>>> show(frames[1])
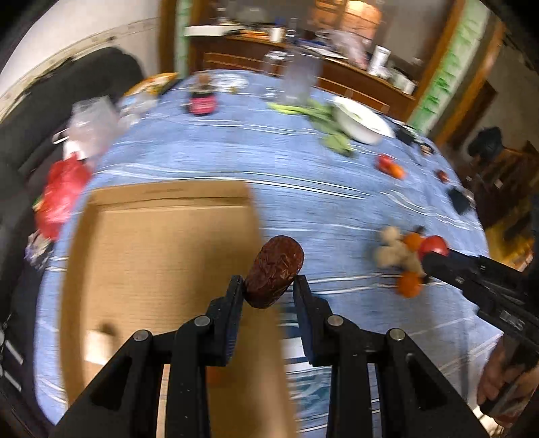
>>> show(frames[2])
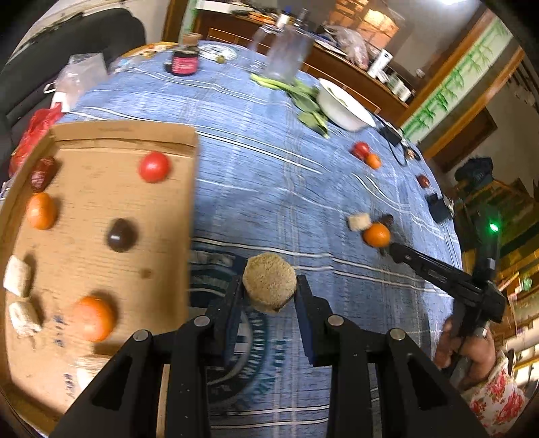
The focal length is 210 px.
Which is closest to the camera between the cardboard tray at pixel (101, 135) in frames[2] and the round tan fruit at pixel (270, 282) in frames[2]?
round tan fruit
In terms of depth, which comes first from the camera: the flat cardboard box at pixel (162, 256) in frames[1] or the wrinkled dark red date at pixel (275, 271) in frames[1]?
wrinkled dark red date
